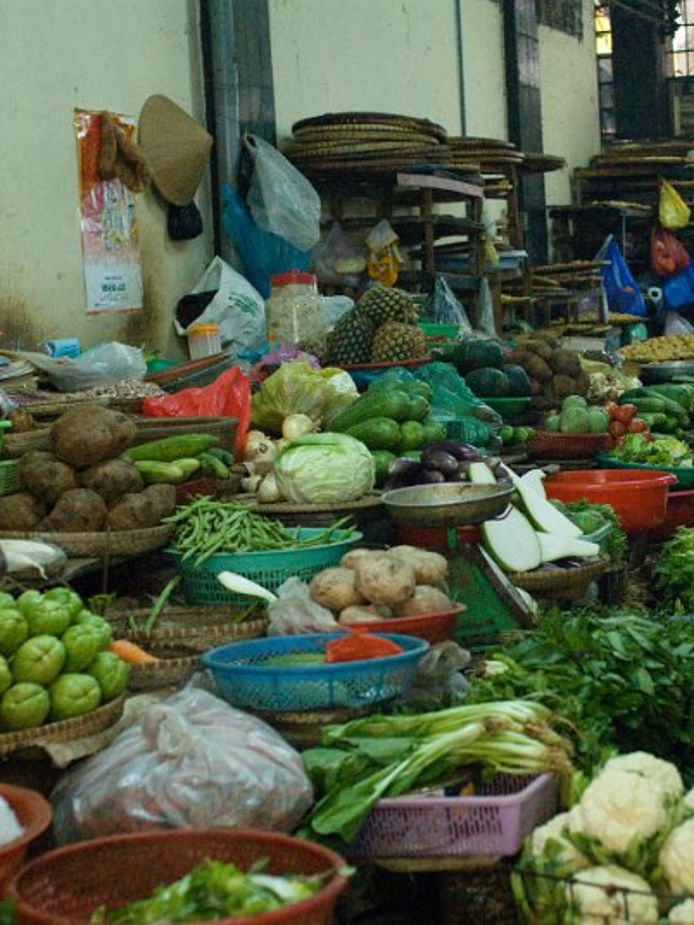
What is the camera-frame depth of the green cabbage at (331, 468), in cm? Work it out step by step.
Edge pixels: (273, 467), (377, 467)
Physical size parallel to the image plane ≈ 37.3 cm
Size in the image = 377 - 273 = 104 px
Focal length ≈ 1550 px
Depth = focal length * physical size / size in the image = 1550 * 37.3 / 104 = 555.9 cm
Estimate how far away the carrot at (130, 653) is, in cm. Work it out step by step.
Edge pixels: (113, 640), (147, 664)
Physical size parallel to the image plane ≈ 11.7 cm
Size in the image = sqrt((147 - 113)^2 + (664 - 640)^2) = 42 px
Depth = focal length * physical size / size in the image = 1550 * 11.7 / 42 = 431.8 cm
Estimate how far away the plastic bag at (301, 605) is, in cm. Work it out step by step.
Edge pixels: (267, 626), (340, 626)
Physical size parallel to the image plane ≈ 21.3 cm
Size in the image = 340 - 267 = 73 px
Depth = focal length * physical size / size in the image = 1550 * 21.3 / 73 = 452.3 cm
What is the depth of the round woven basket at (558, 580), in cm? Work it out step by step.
Edge pixels: (509, 580), (609, 565)
Physical size parallel to the image plane ≈ 37.5 cm
Size in the image = sqrt((609 - 509)^2 + (580 - 565)^2) = 101 px
Depth = focal length * physical size / size in the image = 1550 * 37.5 / 101 = 575.5 cm
